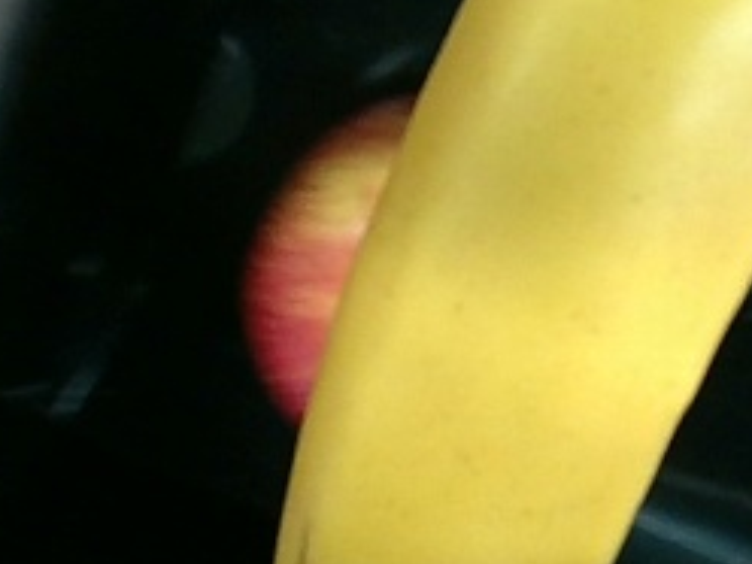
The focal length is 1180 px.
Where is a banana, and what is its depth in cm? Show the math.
Position in the image: (580, 268)
Edge pixels: (361, 245), (701, 374)
Size in the image = √((701 − 361)² + (374 − 245)²) = 364 px
True size ≈ 3.7 cm
Depth = focal length × true size ÷ size in the image = 1180 × 3.7 ÷ 364 = 12.0 cm
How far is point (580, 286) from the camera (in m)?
0.111
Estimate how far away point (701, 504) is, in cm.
31.0
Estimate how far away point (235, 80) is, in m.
0.271
